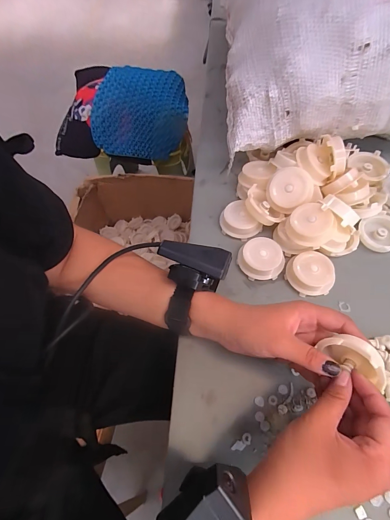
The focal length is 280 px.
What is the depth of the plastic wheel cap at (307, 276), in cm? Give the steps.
Edges: (284, 275), (335, 275)
Real size ≈ 6.3 cm
Apparent size = 335 - 284 = 51 px
Depth = focal length × real size / apparent size = 280 × 6.3 / 51 = 34.6 cm
